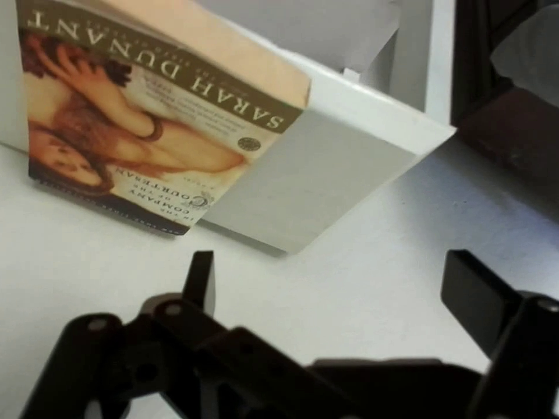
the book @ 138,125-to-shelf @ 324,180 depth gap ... 7 centimetres.
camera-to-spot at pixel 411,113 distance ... 25 centimetres.
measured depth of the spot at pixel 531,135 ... 54 centimetres.
